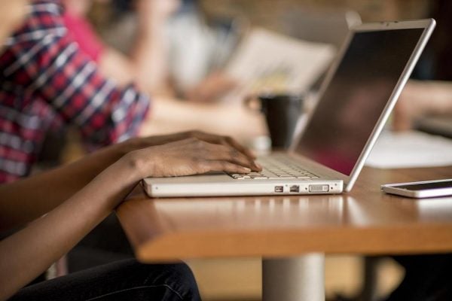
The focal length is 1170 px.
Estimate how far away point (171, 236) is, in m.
1.218
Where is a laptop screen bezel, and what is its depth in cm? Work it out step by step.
Location: (389, 104)
Endpoints: (321, 171), (413, 20)
Size in pixels = sqrt((413 - 321)^2 + (171 - 20)^2) = 177 px
Physical size ≈ 21.6 cm
Distance from the camera = focal length * physical size / size in pixels = 1170 * 21.6 / 177 = 142.8 cm
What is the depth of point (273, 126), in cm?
192.8
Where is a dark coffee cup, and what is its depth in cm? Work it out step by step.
Location: (279, 115)
Endpoints: (268, 94), (291, 141)
Size in pixels = sqrt((291 - 268)^2 + (141 - 94)^2) = 52 px
Physical size ≈ 8.6 cm
Distance from the camera = focal length * physical size / size in pixels = 1170 * 8.6 / 52 = 193.5 cm
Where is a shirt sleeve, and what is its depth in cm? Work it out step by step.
Location: (76, 84)
Endpoints: (17, 36), (133, 134)
Size in pixels = sqrt((133 - 17)^2 + (134 - 36)^2) = 152 px
Physical size ≈ 27.6 cm
Distance from the camera = focal length * physical size / size in pixels = 1170 * 27.6 / 152 = 212.4 cm
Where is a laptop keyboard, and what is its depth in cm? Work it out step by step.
Location: (277, 170)
Endpoints: (228, 174), (316, 175)
Size in pixels = sqrt((316 - 228)^2 + (175 - 174)^2) = 88 px
Physical size ≈ 11.7 cm
Distance from the camera = focal length * physical size / size in pixels = 1170 * 11.7 / 88 = 155.6 cm
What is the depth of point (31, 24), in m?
2.130
